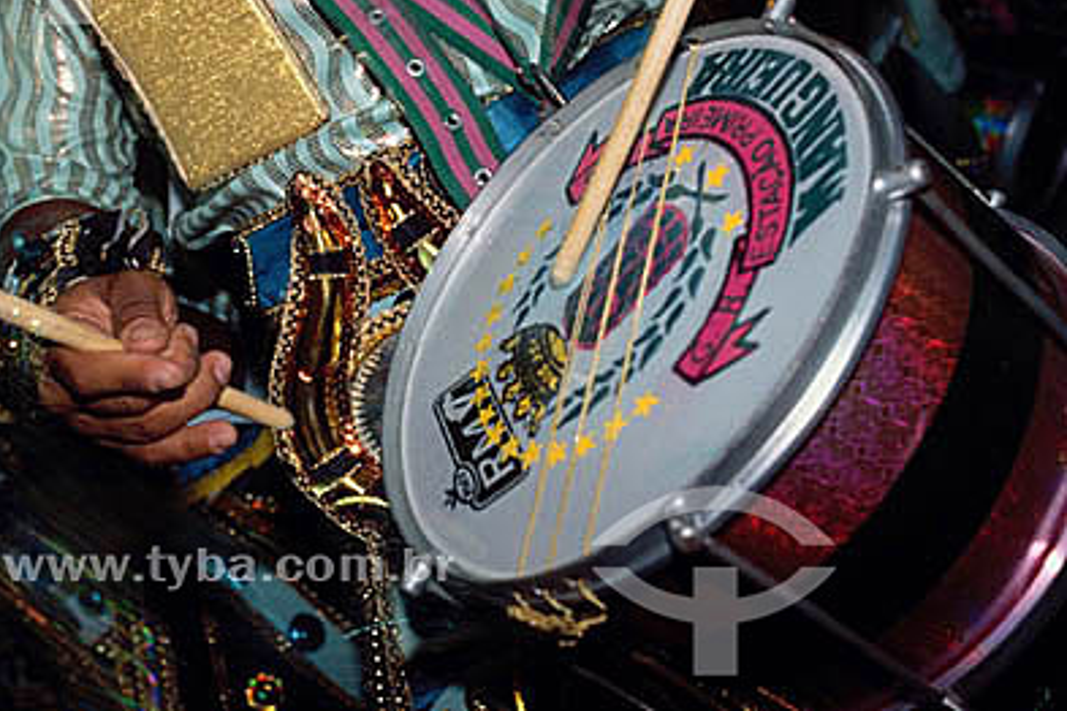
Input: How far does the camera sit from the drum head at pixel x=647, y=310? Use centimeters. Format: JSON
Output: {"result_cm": 90.5}
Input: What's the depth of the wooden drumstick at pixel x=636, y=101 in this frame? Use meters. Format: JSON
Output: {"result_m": 0.935}
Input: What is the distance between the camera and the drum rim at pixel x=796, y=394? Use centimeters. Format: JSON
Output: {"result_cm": 81.4}
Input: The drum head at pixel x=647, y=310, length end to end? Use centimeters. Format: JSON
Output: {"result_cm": 31.8}
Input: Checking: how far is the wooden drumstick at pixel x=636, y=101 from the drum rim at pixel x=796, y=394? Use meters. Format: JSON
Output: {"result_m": 0.193}
